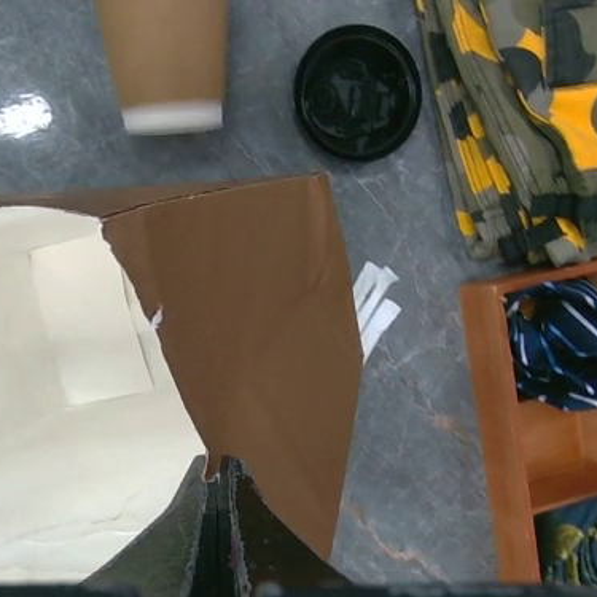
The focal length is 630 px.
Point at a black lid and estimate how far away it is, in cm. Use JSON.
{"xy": [355, 80], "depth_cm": 43.3}
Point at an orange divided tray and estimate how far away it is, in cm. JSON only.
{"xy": [551, 457], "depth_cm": 50.8}
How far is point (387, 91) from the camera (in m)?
0.435
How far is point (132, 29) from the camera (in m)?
0.351
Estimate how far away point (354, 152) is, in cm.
42.7
